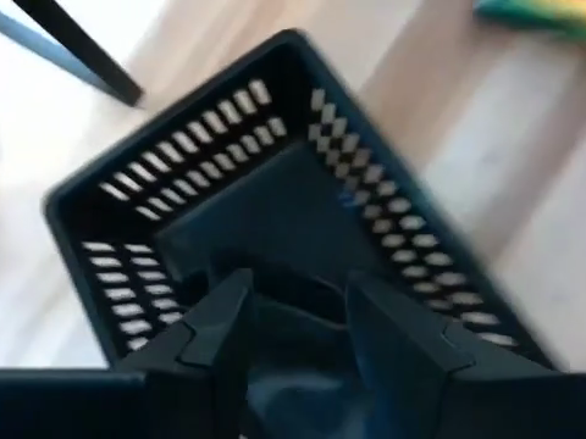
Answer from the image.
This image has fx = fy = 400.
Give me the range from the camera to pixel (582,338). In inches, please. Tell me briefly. The scene depth at pixel (582,338) is 6.1 inches.
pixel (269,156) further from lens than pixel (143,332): yep
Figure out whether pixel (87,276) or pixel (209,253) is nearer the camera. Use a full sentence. Comparing how far pixel (209,253) and pixel (87,276) are from the camera, the nearer is pixel (87,276).
